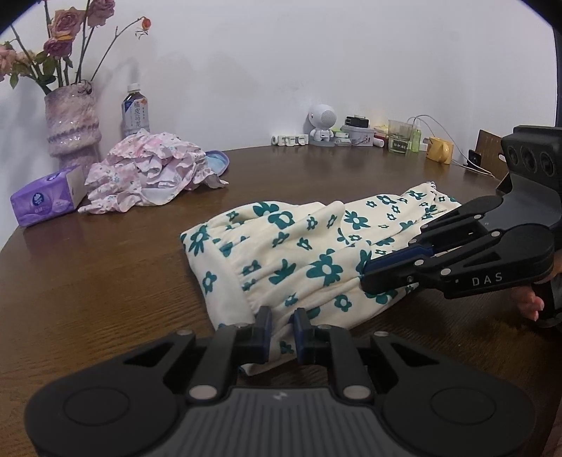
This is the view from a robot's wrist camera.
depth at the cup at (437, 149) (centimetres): 70.2
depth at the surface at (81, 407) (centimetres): 4.1
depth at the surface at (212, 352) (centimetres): 8.3
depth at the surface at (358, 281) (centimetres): 19.4
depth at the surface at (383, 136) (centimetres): 80.2
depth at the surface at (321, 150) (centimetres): 68.7
